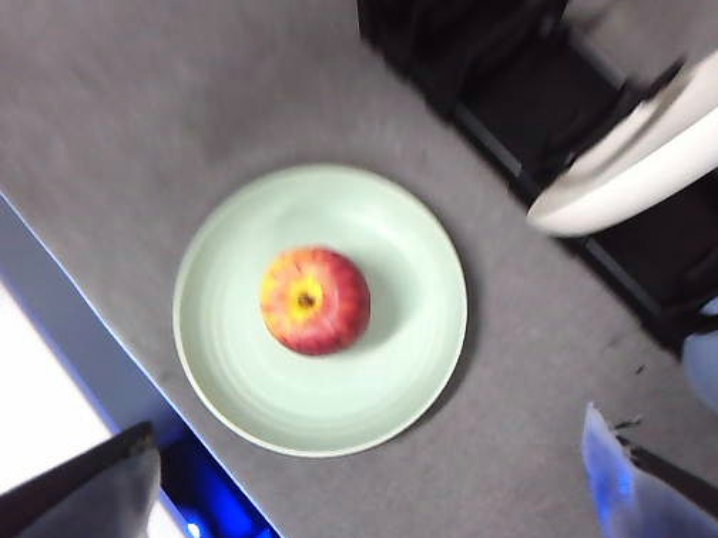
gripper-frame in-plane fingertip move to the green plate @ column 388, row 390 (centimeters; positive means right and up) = [0.9, -13.1]
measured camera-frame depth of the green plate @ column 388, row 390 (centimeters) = 43.3
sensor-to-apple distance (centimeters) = 39.0
